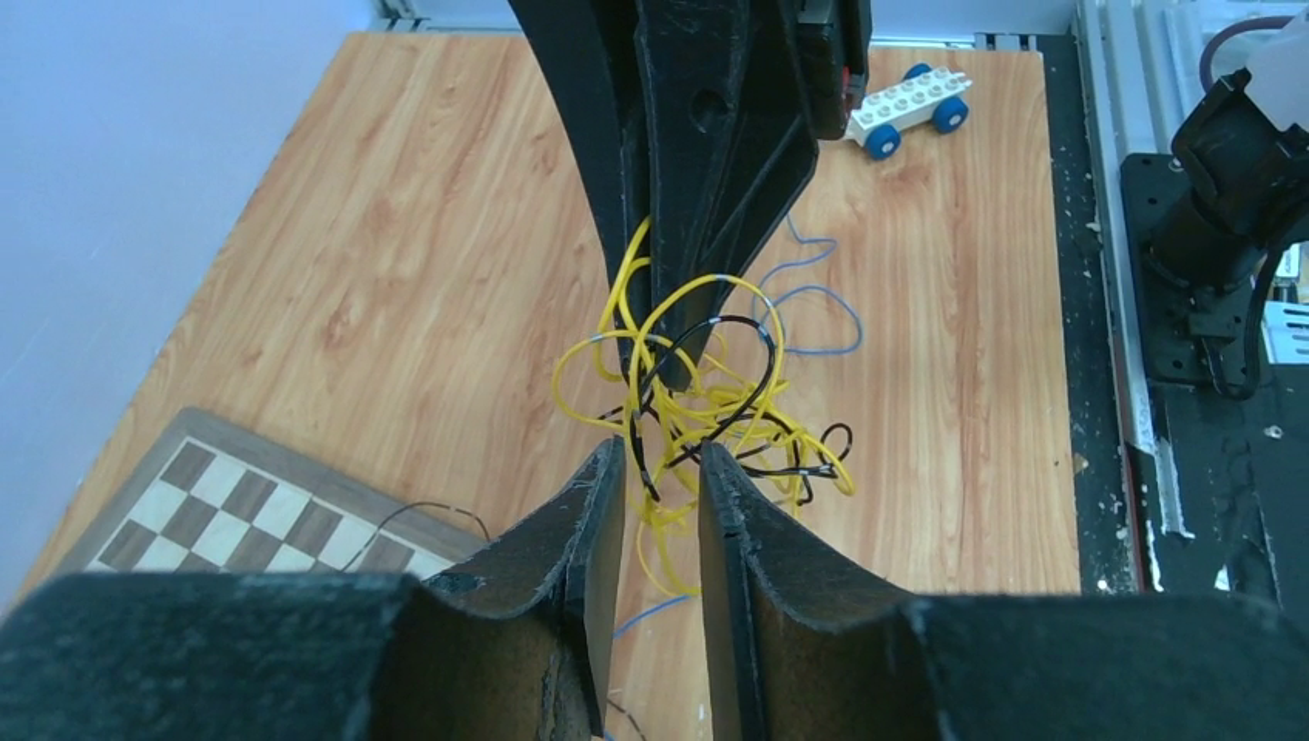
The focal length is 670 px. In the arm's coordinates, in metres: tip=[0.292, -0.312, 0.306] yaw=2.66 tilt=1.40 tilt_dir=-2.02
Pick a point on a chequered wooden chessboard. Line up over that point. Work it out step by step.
Chequered wooden chessboard: pixel (233, 505)
Going straight down, the gripper lands at: (739, 637)
Gap right in the image ~ -0.338 m
Gap up in the image ~ 0.083 m
Image right, in the arm's axes = (cos(yaw), sin(yaw)) = (cos(2.66), sin(2.66)) = (-0.886, 0.463)
Image up, in the arm's axes = (-sin(yaw), cos(yaw)) = (-0.463, -0.886)
Move = gap right * image right + gap up * image up = -0.338 * (-0.886, 0.463) + 0.083 * (-0.463, -0.886) = (0.261, -0.230) m
New position = tip + move = (0.292, -0.312) + (0.261, -0.230) = (0.553, -0.542) m
Length of the move = sqrt(0.261**2 + (-0.230)**2) = 0.348 m
Already lined up (within 0.02 m)? 0.348 >= 0.02, so no
